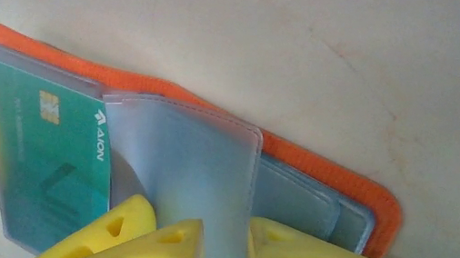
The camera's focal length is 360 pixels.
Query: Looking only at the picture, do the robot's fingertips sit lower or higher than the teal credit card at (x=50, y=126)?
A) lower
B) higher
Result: A) lower
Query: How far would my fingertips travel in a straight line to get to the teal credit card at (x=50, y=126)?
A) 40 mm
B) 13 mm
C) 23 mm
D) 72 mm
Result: D) 72 mm
